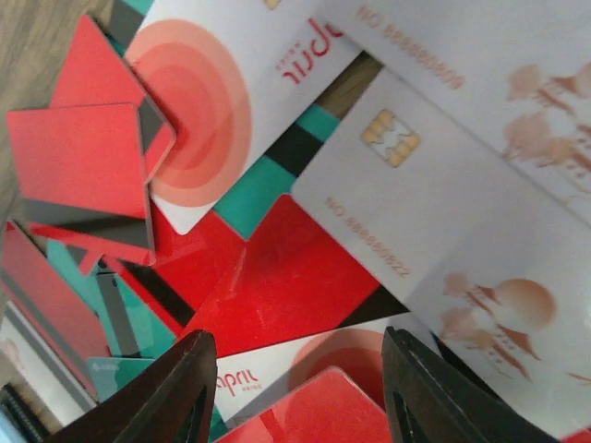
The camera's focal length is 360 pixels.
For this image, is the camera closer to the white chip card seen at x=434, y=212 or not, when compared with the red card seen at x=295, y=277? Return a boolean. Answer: True
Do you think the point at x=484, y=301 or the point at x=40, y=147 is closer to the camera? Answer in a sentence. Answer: The point at x=484, y=301 is the nearer one.
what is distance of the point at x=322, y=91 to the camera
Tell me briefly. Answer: Approximately 86 mm.
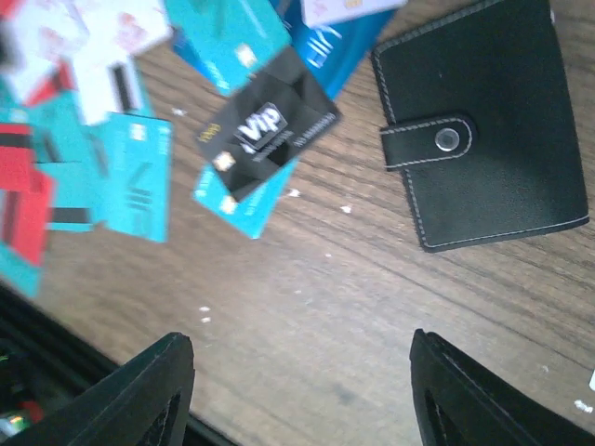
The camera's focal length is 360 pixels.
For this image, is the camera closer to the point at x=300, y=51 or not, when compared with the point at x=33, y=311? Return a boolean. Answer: True
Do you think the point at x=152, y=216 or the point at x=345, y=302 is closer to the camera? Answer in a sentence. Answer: The point at x=345, y=302 is the nearer one.
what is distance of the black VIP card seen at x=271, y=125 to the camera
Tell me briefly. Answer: Approximately 216 mm.
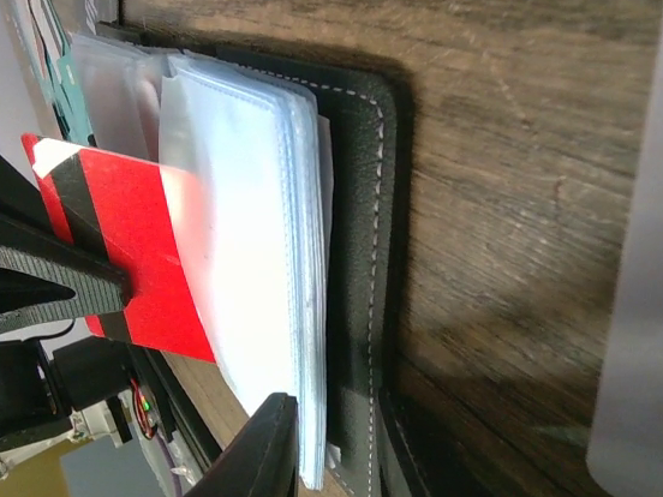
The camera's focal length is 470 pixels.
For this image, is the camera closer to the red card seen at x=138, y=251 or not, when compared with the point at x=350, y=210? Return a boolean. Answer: False
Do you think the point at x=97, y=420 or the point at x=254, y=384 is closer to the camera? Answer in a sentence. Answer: The point at x=254, y=384 is the nearer one.
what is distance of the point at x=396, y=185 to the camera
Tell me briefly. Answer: Approximately 74 mm.
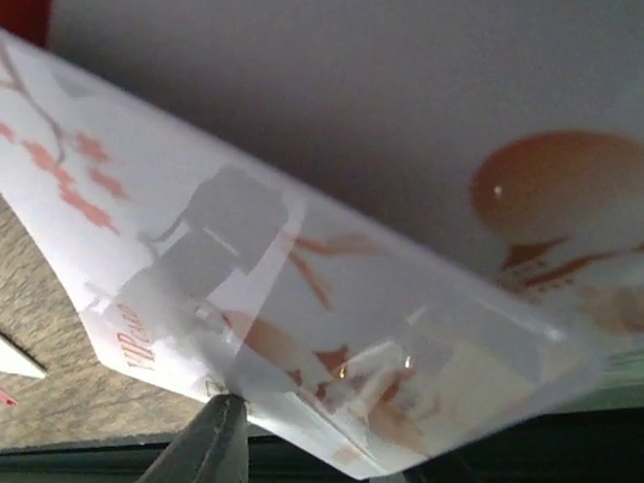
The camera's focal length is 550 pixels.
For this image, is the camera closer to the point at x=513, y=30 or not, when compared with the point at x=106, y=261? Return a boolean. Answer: True
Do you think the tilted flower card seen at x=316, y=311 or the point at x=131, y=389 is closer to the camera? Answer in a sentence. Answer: The tilted flower card seen at x=316, y=311 is the nearer one.
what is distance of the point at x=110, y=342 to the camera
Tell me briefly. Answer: Approximately 95 mm.
